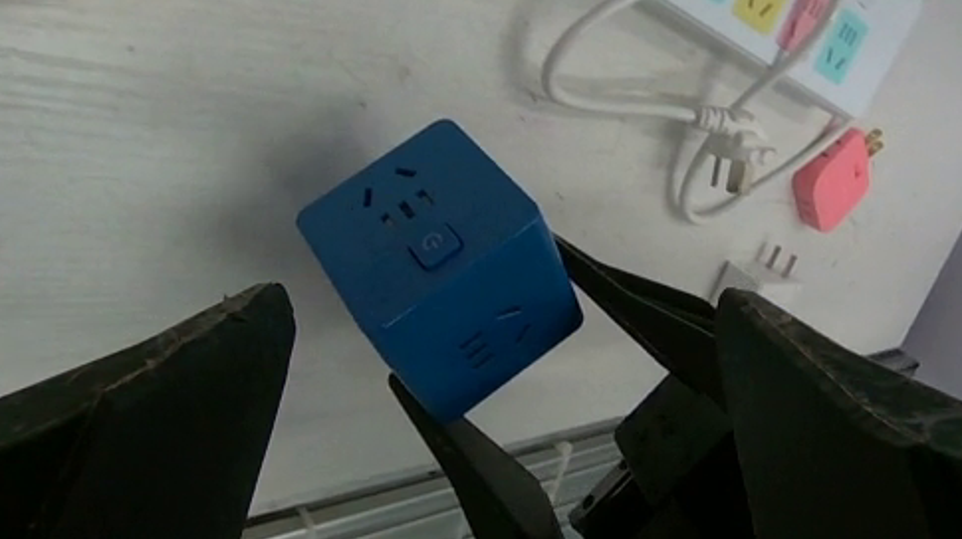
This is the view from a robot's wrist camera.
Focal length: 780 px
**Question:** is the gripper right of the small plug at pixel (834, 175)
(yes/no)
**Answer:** No

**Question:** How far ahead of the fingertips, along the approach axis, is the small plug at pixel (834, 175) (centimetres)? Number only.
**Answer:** 25.7

